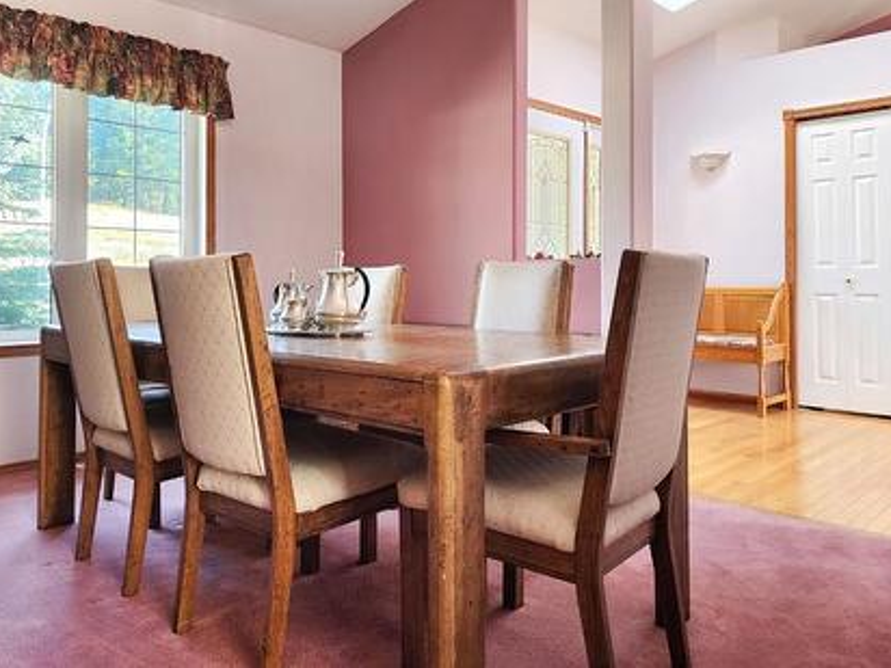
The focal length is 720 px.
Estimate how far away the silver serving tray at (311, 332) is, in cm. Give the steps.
Opposite edges: (266, 331), (370, 331)
True size ~ 31.9 cm
Size in pixels = 370 - 266 = 104 px
Distance = focal length * true size / size in pixels = 720 * 31.9 / 104 = 220.8 cm
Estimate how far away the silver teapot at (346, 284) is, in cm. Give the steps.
Opposite edges: (340, 249), (339, 327)
True size ~ 24.1 cm
Size in pixels = sqrt((340 - 339)**2 + (327 - 249)**2) = 78 px
Distance = focal length * true size / size in pixels = 720 * 24.1 / 78 = 222.5 cm
